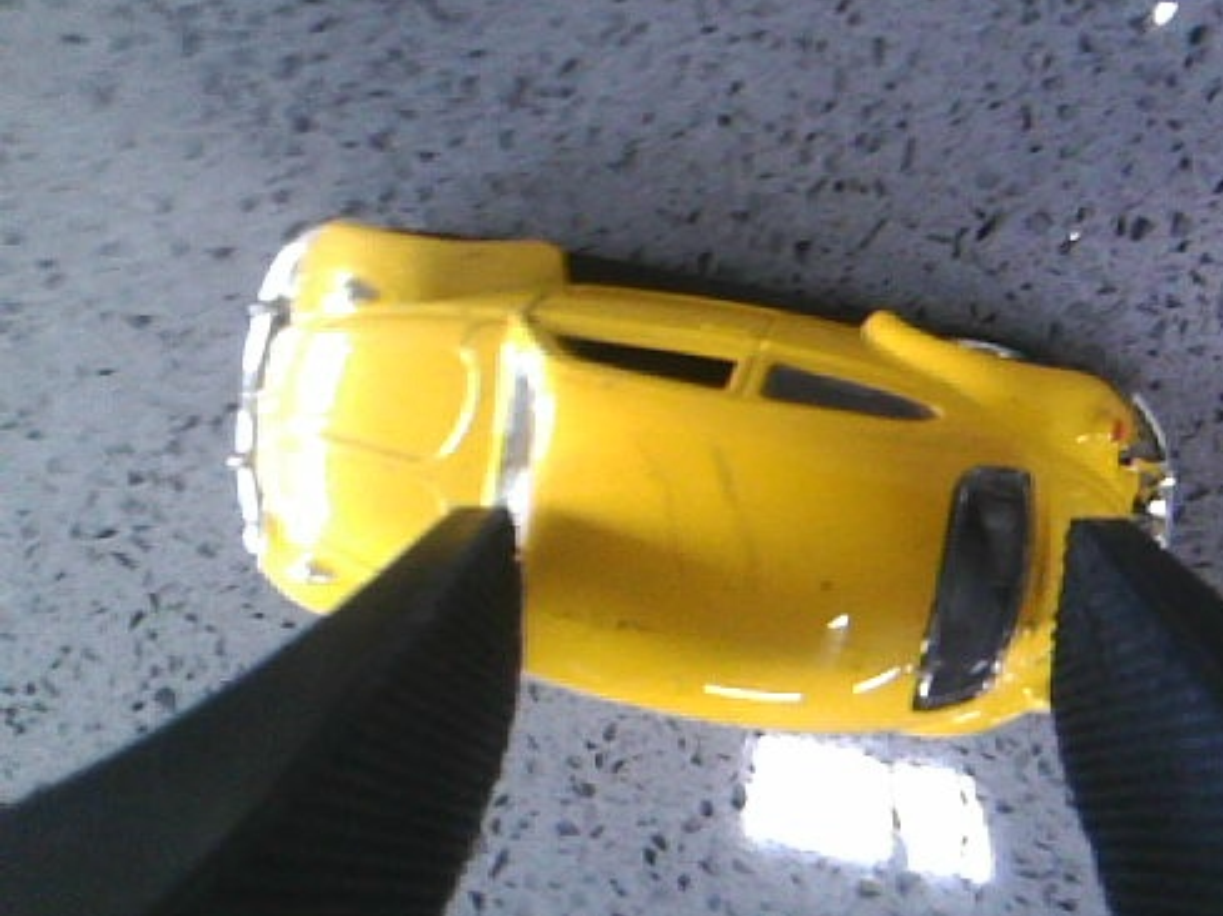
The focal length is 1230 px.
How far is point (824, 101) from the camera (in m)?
0.151
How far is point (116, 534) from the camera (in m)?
0.163
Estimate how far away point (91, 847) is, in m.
0.062
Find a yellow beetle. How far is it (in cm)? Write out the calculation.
Pixel: (791, 521)
Edges: (651, 705), (733, 303)
Apparent size = √((733 - 651)² + (705 - 303)²) = 410 px
Actual size ≈ 4.2 cm
Depth = focal length × actual size / apparent size = 1230 × 4.2 / 410 = 12.6 cm
